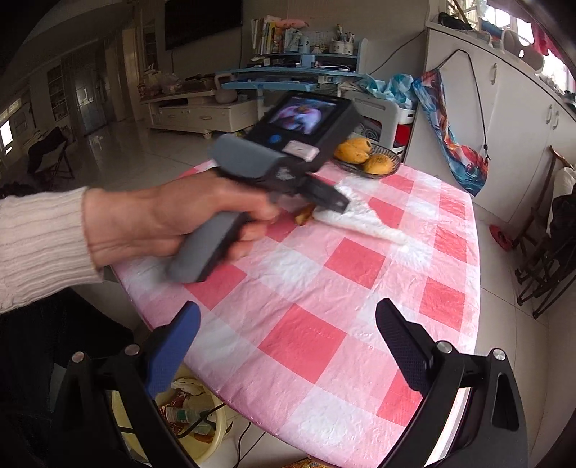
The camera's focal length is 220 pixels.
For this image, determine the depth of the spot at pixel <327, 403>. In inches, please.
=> around 5.3 in
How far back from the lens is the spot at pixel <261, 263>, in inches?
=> around 9.2 in
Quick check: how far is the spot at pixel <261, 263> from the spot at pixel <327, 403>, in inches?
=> around 6.0 in
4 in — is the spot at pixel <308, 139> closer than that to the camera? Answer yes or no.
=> no
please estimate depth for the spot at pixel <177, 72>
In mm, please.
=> around 1716 mm
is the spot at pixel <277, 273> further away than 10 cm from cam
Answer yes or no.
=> yes
